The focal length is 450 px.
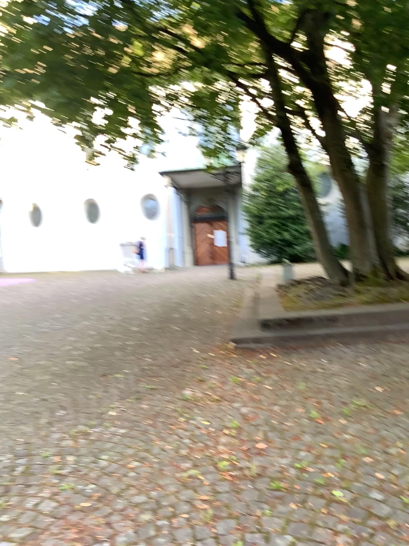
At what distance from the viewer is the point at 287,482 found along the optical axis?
2.34m

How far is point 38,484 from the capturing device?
99.8 inches

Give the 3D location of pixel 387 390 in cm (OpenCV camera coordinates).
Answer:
(142, 95, 349)

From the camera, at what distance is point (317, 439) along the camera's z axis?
2777 millimetres

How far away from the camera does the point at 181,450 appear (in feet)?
9.22

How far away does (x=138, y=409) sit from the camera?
11.6ft

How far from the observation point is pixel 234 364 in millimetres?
4578

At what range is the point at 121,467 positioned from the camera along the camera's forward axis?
2652 millimetres

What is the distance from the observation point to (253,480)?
2393mm

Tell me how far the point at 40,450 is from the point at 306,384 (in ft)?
6.95

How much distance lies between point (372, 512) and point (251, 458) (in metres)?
0.77

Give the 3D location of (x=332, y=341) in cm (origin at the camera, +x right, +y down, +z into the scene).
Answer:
(141, 81, 496)

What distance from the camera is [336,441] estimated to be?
2725 mm

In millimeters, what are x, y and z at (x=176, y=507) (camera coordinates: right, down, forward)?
(-129, 1157, 2180)
